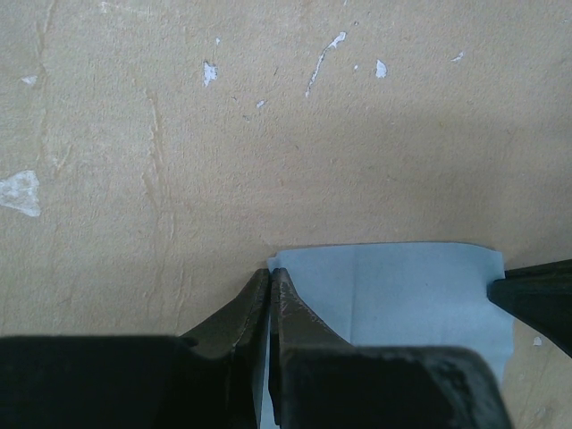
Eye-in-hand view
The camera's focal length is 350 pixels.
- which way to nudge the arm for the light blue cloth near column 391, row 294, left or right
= right
